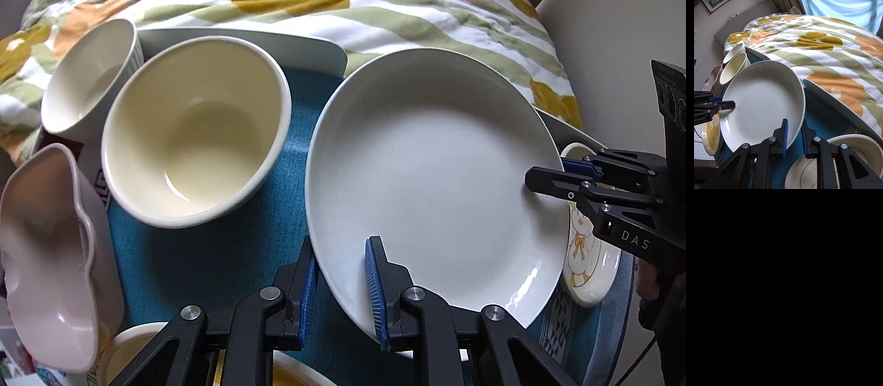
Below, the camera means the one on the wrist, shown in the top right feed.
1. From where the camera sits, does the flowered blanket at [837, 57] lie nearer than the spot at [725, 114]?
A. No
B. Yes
A
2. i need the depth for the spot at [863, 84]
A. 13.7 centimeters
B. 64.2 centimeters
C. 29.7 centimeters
C
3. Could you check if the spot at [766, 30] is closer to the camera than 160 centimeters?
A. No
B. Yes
B
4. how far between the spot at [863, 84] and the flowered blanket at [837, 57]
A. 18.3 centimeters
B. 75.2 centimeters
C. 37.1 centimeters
A
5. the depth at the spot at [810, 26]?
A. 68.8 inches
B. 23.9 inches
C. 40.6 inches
B
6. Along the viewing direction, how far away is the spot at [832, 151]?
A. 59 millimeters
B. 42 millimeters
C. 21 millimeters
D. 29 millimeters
A
